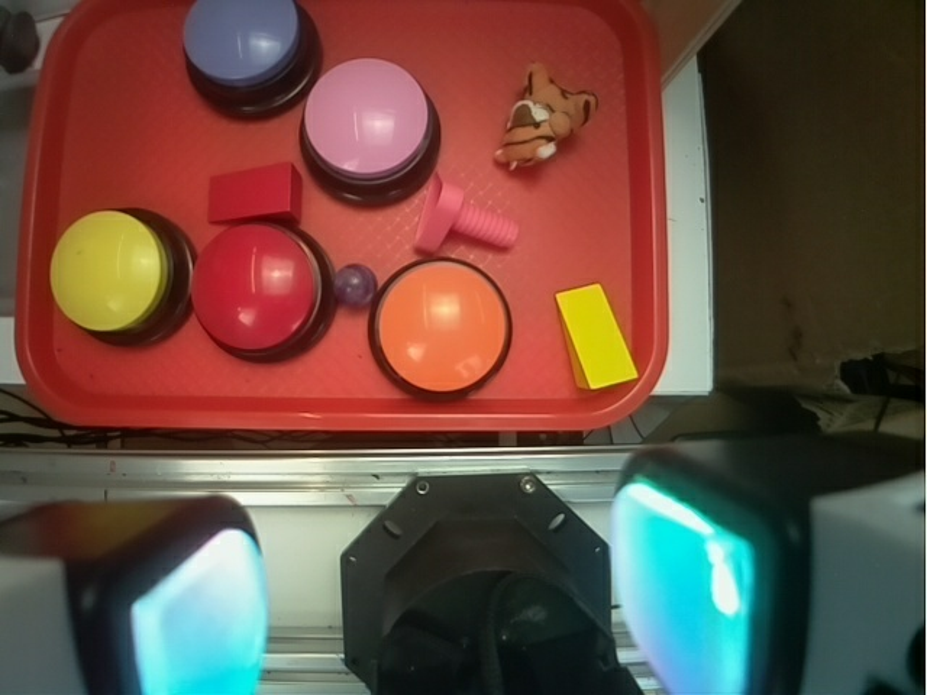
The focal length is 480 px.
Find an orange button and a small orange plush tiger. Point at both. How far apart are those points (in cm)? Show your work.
Orange button: at (439, 326), depth ≈ 28.0 cm
Small orange plush tiger: at (540, 119), depth ≈ 27.6 cm
Gap in the image plane ≈ 13.5 cm
Depth gap = 28.0 - 27.6 = 0.4 cm
Total distance = √(gap in the image plane² + depth gap²) = √(13.5² + 0.4²) = 13.5 cm
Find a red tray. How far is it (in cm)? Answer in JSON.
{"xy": [129, 161], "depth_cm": 31.1}
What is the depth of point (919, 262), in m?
0.24
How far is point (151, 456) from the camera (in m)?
0.30
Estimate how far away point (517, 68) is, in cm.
31.7
